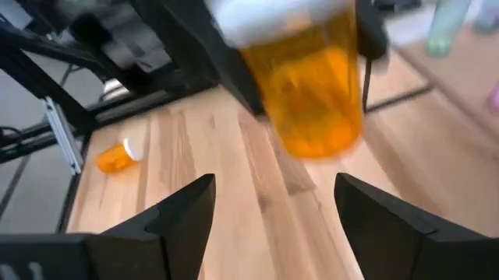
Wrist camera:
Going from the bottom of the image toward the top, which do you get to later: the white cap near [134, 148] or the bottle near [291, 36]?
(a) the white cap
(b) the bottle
b
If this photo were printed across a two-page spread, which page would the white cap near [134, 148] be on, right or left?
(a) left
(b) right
a
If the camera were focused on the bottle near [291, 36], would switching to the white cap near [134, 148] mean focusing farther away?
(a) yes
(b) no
a
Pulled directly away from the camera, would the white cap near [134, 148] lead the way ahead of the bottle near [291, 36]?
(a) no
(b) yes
b
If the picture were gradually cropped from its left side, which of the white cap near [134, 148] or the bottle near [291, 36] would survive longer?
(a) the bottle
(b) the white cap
a
